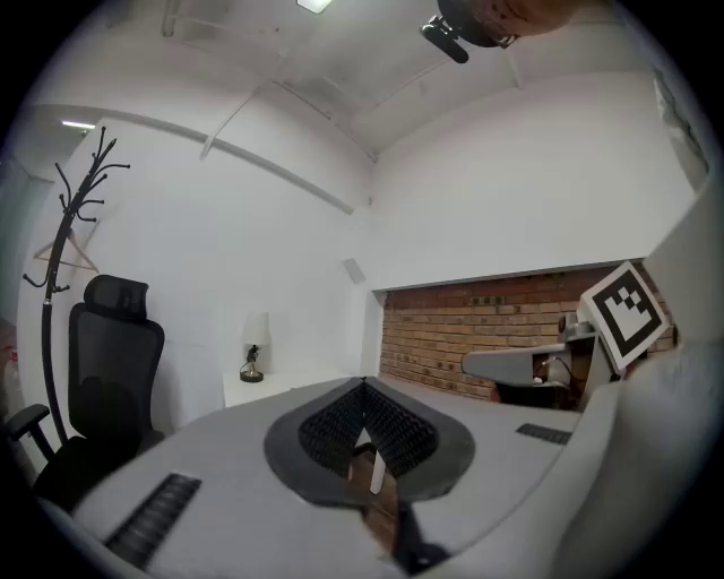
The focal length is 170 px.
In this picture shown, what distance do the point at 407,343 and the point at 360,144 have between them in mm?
2337

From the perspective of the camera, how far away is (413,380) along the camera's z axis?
3.765 feet

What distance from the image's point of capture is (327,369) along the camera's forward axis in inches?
49.21

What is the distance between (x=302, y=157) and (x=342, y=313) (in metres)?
1.41

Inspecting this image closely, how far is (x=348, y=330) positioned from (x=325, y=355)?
30.2cm

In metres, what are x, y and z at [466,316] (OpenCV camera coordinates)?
(0.666, 0.177, 1.010)

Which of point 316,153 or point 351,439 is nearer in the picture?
point 351,439

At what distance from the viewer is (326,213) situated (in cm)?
142.5

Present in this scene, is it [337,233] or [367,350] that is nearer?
[367,350]

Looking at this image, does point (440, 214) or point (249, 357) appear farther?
point (440, 214)

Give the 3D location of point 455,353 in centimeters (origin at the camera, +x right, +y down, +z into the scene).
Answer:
(59.2, 42.1, 99.8)

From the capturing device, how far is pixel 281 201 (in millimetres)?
1134

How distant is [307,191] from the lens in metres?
1.30

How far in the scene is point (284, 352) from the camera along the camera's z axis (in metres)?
1.04

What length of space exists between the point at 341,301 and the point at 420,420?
4.558 feet

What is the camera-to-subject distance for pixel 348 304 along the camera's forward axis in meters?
1.49

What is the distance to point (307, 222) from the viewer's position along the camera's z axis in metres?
1.28

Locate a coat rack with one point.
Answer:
(66,225)
